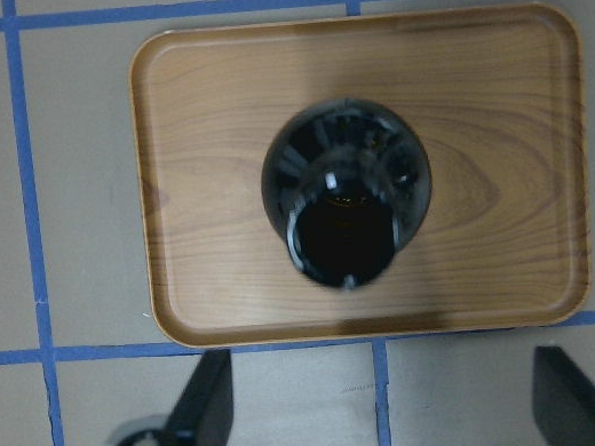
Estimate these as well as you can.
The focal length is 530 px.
The width across the tray at column 484, row 80 works out to 31.5 cm.
The camera is separated from the tray at column 484, row 80 by 37.0 cm.
